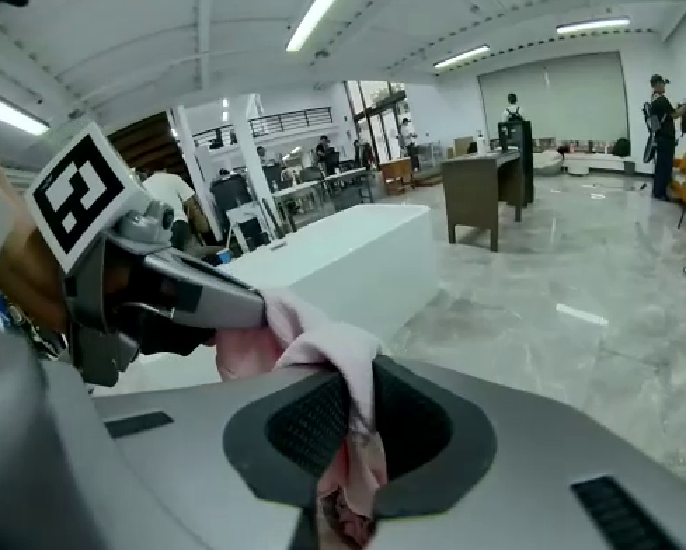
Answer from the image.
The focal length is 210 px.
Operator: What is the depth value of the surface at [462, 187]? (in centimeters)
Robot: 143.3 cm
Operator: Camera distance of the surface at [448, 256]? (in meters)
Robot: 1.628 m
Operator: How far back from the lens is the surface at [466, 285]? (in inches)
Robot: 49.9 in
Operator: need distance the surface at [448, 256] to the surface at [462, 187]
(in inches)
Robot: 22.6 in
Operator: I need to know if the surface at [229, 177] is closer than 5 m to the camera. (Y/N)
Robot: Y
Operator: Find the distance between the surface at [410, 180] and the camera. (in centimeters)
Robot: 451.5 cm
